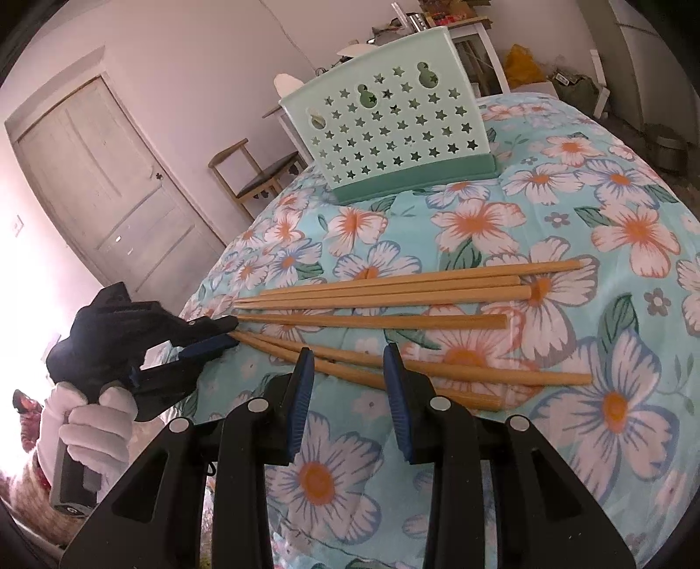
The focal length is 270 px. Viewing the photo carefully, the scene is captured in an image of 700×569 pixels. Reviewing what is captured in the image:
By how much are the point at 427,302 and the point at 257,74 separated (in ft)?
7.889

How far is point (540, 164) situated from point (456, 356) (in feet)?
0.612

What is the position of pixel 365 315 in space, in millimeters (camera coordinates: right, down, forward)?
(11, 15, 159)

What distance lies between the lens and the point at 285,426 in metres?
0.072

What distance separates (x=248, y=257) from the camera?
30.8cm

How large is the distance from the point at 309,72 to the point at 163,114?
1.484 m

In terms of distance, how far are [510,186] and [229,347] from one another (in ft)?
0.845

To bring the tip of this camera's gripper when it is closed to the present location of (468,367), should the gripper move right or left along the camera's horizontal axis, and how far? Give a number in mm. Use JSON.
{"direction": "right", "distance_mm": 51}

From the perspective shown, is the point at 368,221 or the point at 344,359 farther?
the point at 368,221

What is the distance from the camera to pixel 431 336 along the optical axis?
0.127 m

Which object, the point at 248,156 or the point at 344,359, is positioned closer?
the point at 344,359

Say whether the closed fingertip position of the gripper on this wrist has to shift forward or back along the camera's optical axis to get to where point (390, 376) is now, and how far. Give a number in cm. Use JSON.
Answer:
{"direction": "back", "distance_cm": 2.8}

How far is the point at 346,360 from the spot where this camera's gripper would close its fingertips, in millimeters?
12

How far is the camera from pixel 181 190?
1.515 meters

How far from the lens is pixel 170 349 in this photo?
0.262m

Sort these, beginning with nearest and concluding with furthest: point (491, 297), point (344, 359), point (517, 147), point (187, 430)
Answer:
1. point (187, 430)
2. point (491, 297)
3. point (344, 359)
4. point (517, 147)

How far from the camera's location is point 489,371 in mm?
97

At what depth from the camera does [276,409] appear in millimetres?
80

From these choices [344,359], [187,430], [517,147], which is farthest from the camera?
[517,147]

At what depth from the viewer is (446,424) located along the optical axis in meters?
0.066

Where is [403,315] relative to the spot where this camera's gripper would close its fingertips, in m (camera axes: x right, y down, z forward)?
(0.030, -0.022, 0.016)

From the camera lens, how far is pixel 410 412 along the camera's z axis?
0.076 metres

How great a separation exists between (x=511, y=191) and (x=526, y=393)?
151 mm

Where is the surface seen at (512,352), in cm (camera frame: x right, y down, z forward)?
(7.2, 2.7, 9.9)

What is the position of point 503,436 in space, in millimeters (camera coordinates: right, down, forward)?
(47, 44, 62)

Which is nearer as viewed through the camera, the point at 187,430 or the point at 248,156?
the point at 187,430

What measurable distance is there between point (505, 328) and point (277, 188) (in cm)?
147.0
